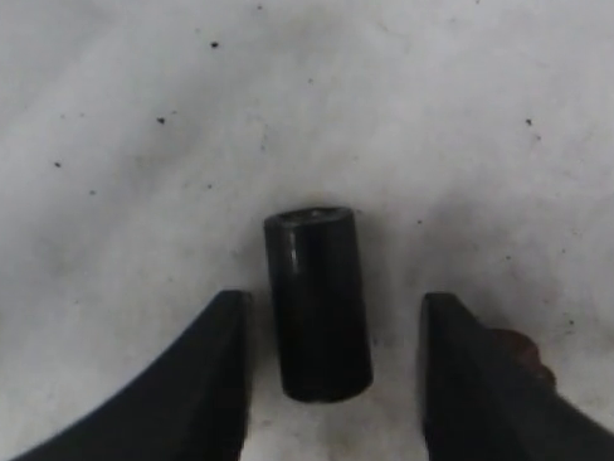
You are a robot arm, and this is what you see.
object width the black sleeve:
1.8 cm
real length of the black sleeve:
3.8 cm
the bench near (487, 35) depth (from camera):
13.7 cm
